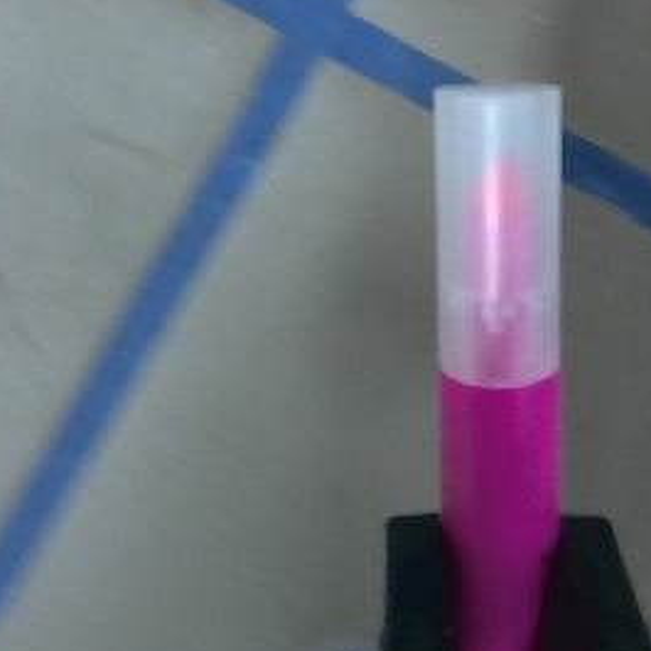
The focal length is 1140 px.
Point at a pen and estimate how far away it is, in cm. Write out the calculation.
Position in the image: (497, 136)
Endpoints: (443, 424), (558, 424)
Apparent span = 558 − 443 = 115 px
Physical span ≈ 1.5 cm
Depth = focal length × physical span / apparent span = 1140 × 1.5 / 115 = 14.9 cm
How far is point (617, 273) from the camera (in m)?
0.24
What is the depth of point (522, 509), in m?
0.14
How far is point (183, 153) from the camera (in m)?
0.24
